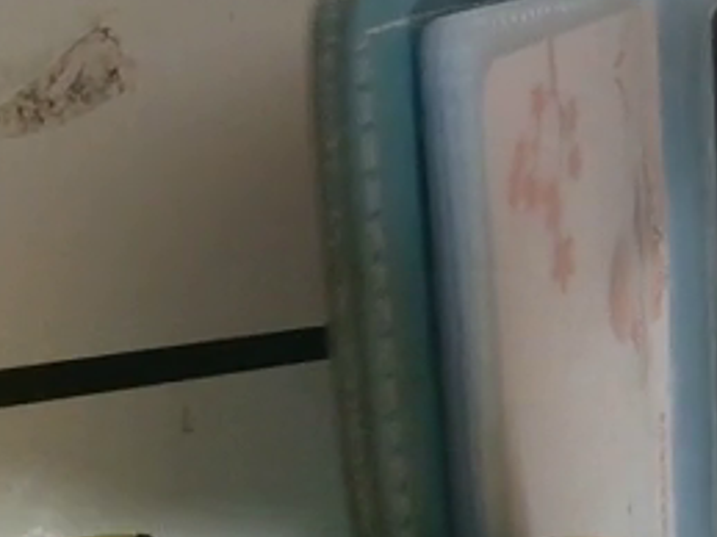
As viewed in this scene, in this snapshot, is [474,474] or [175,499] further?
[175,499]

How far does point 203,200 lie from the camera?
11.5cm

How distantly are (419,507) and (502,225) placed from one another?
0.026 meters

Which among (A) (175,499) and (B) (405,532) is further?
(A) (175,499)

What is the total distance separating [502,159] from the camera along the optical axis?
98 millimetres

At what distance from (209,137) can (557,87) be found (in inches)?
1.43

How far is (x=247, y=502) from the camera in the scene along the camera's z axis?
0.125m

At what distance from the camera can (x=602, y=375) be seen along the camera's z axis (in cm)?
11.2

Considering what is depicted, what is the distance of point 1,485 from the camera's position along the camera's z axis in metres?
0.110

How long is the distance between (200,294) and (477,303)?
1.35 inches

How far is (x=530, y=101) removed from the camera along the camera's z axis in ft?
0.336

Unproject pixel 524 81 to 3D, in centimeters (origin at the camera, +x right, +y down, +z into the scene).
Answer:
(1.6, -1.8, 10.2)

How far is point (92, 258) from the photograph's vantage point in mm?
110

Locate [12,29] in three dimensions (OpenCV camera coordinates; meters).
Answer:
(-0.033, -0.023, 0.102)

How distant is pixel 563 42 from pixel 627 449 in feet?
0.141

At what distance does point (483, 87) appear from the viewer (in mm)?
96

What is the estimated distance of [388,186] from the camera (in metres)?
0.092

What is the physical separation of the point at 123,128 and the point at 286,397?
36mm

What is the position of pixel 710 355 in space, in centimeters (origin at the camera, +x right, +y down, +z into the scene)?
(4.4, 1.1, 14.0)

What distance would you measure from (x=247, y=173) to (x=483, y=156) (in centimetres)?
3.1
